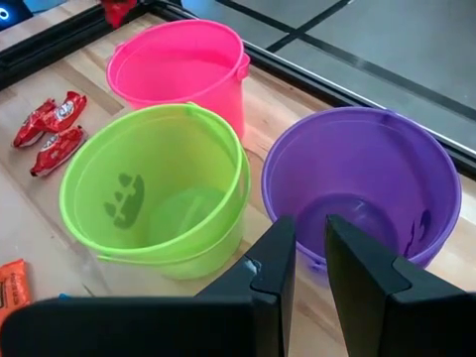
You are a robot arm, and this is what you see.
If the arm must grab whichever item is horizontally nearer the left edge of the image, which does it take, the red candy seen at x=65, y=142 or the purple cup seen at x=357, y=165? the red candy
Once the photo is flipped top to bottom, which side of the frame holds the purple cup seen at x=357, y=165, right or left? right
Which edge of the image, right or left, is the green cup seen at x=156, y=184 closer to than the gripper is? left
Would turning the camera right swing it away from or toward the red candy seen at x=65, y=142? away from
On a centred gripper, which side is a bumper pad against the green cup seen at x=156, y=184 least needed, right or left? right
